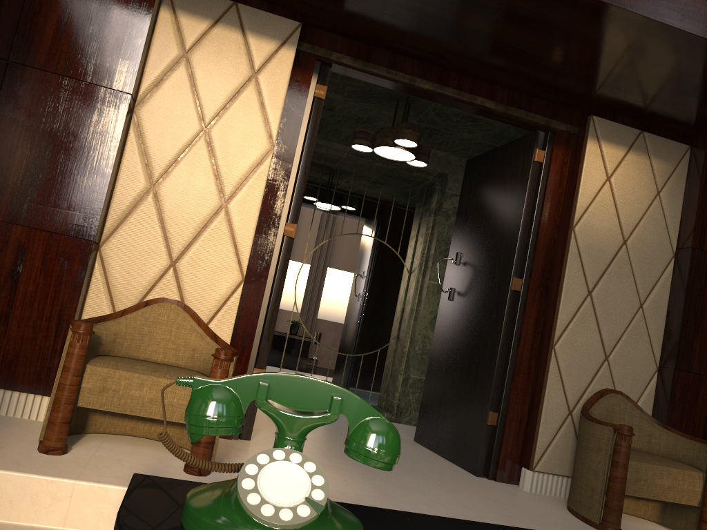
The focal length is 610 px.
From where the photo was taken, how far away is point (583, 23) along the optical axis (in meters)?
2.40

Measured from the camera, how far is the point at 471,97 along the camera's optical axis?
9.93 feet

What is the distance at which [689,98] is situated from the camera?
2820mm

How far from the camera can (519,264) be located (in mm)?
3113

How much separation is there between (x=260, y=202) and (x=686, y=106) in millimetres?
2056

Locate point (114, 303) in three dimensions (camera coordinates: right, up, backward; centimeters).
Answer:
(-97, -16, -248)

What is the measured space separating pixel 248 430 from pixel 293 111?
147 cm

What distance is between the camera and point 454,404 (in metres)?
3.34

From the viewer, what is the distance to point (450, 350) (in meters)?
3.53

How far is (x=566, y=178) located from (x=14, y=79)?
254 cm

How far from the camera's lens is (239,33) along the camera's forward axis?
2660 millimetres

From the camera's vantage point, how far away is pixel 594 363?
297 cm

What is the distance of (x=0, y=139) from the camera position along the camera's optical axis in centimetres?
232

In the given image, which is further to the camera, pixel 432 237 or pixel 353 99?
pixel 432 237

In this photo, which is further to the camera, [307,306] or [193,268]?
[307,306]

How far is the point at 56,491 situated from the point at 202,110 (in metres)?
1.58

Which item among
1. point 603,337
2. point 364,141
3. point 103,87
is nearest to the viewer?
point 103,87

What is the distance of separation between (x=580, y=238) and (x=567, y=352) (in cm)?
56

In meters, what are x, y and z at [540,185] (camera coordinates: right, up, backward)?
(0.96, 0.41, -3.14)

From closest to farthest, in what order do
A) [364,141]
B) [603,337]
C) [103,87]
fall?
[103,87] < [603,337] < [364,141]

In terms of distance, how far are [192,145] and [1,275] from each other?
0.89 m

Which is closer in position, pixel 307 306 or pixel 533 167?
pixel 533 167

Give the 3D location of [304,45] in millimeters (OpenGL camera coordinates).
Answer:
(-226, 1020, -2841)
